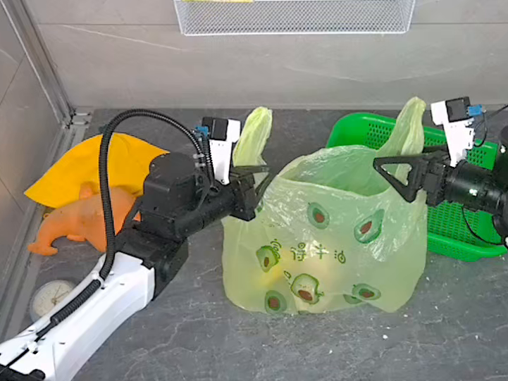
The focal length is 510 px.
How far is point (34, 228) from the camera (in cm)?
108.8
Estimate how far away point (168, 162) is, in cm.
63.6
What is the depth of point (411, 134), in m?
0.732
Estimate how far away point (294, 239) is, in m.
0.791
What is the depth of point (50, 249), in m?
0.987
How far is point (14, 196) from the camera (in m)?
1.055
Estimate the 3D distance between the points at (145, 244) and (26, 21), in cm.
67.2
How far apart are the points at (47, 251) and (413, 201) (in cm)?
70.3
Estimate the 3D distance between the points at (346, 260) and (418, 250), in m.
0.115
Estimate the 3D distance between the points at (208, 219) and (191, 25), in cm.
44.4
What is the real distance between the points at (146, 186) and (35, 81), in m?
0.699
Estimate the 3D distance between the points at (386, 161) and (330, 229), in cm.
13.8
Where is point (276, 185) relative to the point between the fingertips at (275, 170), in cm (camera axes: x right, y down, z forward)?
0.1, 2.4, -0.8
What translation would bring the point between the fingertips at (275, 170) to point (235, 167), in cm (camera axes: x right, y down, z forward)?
-5.7, -0.5, -5.5
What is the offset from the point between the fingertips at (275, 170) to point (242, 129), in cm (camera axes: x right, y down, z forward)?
-4.6, -5.9, -7.2
